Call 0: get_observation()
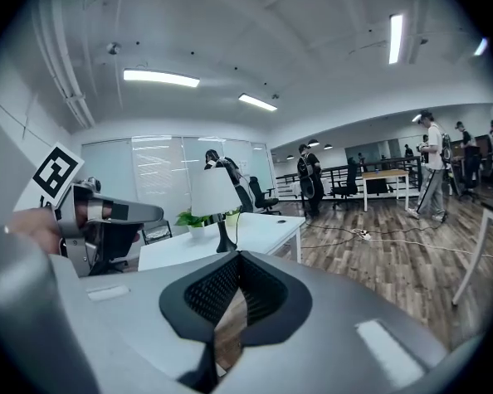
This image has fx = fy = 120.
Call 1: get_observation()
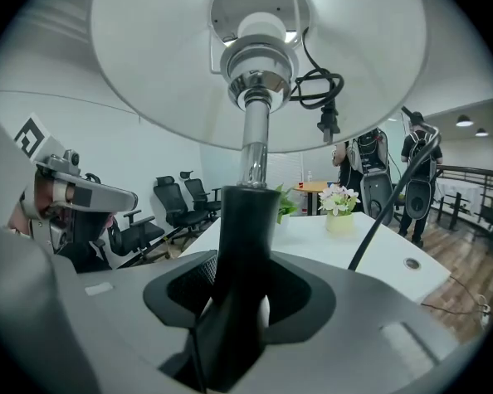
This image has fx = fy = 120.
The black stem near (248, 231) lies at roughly seven centimetres from the camera.
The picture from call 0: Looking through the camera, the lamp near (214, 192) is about forty-five centimetres away.
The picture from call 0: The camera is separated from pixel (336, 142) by three hundred thirty-eight centimetres.
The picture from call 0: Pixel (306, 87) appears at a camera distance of two hundred sixty-two centimetres.
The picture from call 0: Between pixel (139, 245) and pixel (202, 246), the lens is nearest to pixel (202, 246).
